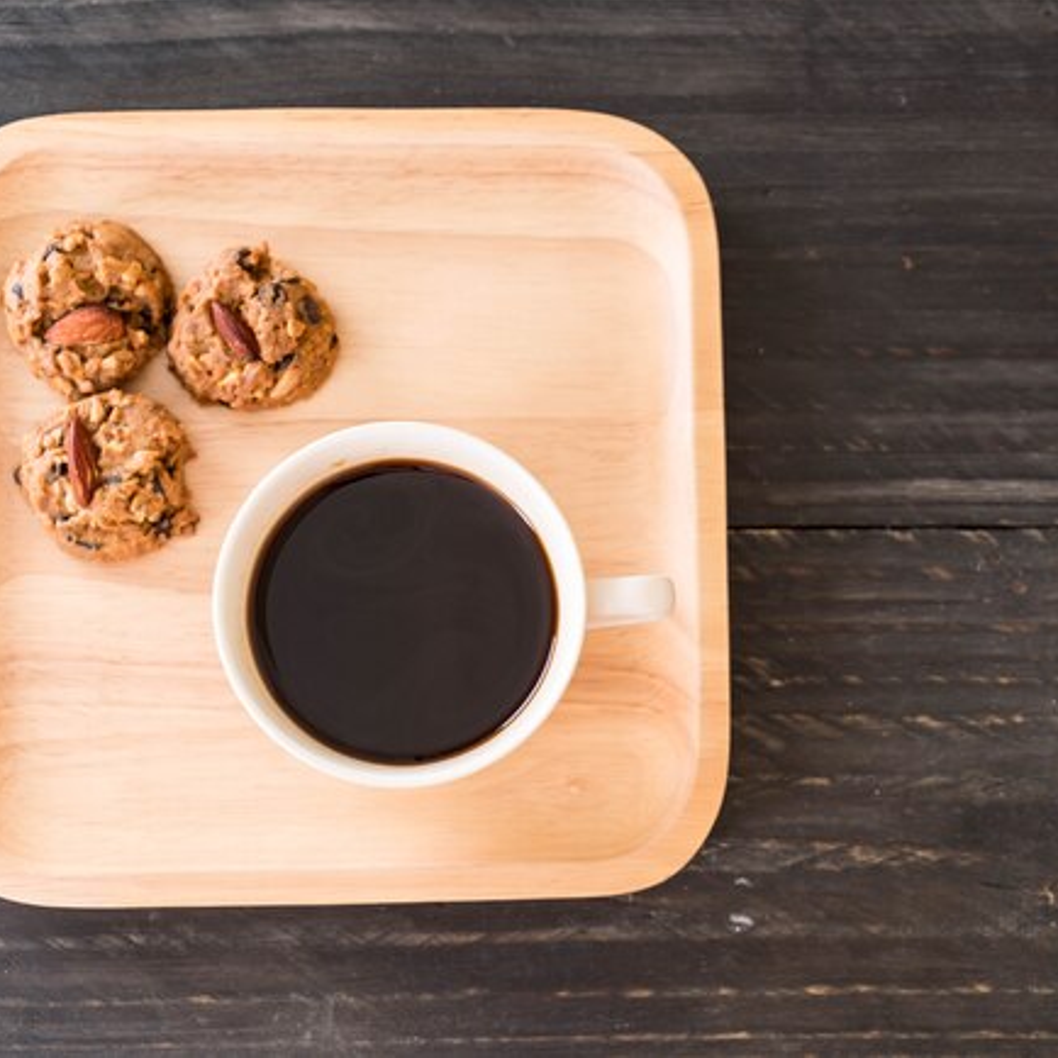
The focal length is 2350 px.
Planning a pinch grasp on the white ceramic cup: how wide is it? I need it in millimetres.

88 mm wide.

Width of the cookie located at (108, 476) please. I need it in millimetres.

About 49 mm.

